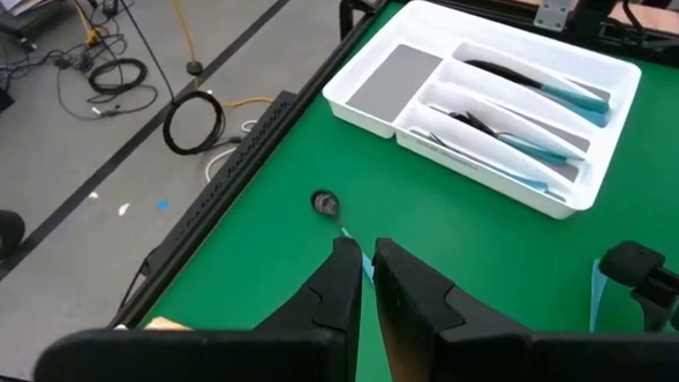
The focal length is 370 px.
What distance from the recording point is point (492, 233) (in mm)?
474

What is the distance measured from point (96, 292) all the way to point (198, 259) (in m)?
1.184

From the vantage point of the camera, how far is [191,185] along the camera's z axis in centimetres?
160.7

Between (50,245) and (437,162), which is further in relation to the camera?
(50,245)

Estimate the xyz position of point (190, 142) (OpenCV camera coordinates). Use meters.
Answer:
(-0.680, -0.222, 1.699)

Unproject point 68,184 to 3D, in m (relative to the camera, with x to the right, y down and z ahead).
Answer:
(-1.212, -0.031, 1.643)

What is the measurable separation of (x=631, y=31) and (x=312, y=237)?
0.667m

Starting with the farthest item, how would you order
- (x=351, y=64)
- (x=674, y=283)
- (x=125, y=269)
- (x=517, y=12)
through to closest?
1. (x=125, y=269)
2. (x=517, y=12)
3. (x=351, y=64)
4. (x=674, y=283)

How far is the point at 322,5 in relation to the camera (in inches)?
91.81

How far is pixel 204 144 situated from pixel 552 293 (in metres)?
1.528

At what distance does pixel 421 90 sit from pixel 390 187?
0.165m

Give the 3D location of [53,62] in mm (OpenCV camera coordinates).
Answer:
(-1655, -741, 2127)

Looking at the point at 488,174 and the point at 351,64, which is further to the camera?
the point at 351,64

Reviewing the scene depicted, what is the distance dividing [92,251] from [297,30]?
1.574m

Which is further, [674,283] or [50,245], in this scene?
[50,245]

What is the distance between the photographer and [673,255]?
1.464ft

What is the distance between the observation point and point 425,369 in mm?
67

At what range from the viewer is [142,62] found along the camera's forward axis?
208.4 cm

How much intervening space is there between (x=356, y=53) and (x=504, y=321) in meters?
0.605

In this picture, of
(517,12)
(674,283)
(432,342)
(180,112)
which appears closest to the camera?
(432,342)

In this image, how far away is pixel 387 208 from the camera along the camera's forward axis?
50.2 cm

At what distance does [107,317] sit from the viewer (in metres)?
1.311

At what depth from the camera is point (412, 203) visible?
0.503 metres
